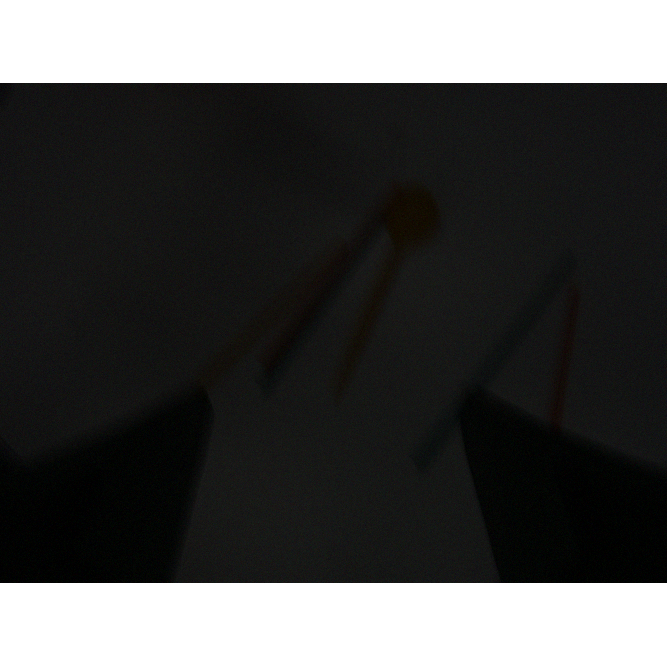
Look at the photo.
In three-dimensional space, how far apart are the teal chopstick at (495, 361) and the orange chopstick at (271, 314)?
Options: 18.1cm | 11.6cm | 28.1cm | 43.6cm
18.1cm

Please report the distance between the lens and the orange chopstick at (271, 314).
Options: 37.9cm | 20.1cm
37.9cm

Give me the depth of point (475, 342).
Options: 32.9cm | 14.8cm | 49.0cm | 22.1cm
32.9cm

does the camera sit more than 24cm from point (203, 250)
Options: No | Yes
Yes

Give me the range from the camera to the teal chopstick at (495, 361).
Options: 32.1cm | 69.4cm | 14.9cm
32.1cm

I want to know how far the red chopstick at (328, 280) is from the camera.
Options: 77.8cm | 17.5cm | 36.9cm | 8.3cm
36.9cm

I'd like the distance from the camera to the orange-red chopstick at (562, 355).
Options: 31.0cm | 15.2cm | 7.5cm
31.0cm

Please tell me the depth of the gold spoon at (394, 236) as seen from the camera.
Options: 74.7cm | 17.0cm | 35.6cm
35.6cm

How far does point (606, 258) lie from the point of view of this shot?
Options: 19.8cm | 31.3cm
31.3cm

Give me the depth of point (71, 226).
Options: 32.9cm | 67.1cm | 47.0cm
47.0cm

